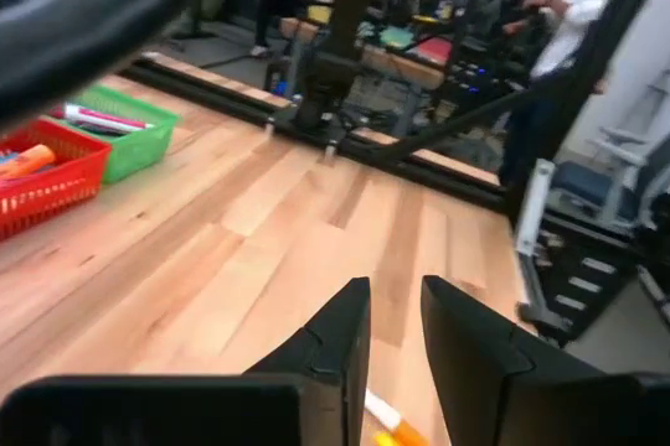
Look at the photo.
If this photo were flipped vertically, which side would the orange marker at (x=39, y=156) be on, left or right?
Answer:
Left.
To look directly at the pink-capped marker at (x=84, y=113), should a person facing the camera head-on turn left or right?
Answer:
Right.
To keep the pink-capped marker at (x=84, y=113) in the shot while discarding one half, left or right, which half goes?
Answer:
Right.
